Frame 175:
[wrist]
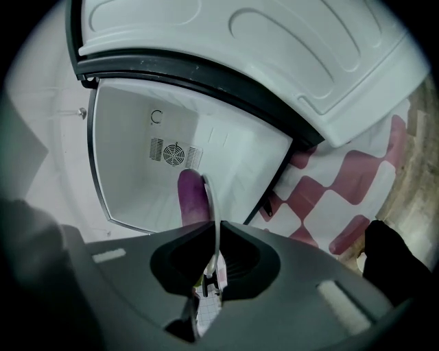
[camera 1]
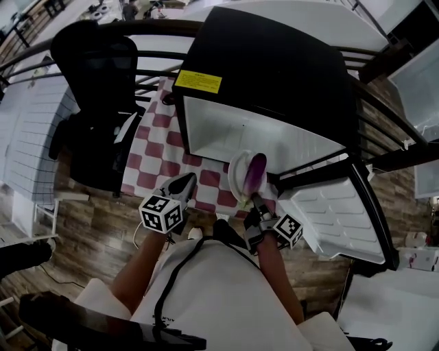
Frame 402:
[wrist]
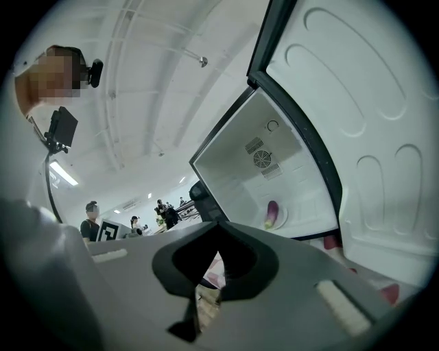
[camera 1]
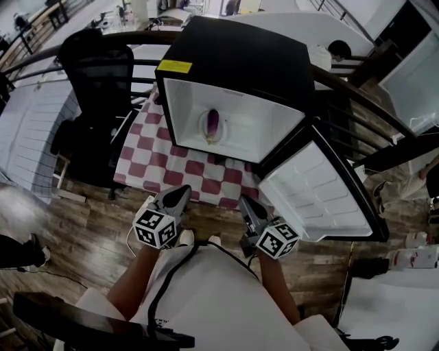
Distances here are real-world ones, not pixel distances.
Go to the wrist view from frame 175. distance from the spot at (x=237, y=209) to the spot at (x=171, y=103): 16 in
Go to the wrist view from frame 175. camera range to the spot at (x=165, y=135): 14 in
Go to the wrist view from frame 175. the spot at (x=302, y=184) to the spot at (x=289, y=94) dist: 8 in
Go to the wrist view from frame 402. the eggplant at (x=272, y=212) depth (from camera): 16 in
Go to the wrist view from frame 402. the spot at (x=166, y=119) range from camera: 113 in
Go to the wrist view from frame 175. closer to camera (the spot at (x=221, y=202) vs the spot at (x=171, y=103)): the spot at (x=171, y=103)
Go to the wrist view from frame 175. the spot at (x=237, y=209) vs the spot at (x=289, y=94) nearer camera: the spot at (x=289, y=94)
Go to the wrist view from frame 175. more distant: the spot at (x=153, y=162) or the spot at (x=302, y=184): the spot at (x=153, y=162)
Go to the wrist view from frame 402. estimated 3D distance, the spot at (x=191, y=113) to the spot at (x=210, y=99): 31 in
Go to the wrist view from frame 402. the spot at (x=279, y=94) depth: 5 in
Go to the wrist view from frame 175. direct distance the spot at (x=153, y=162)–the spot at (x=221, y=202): 14 in
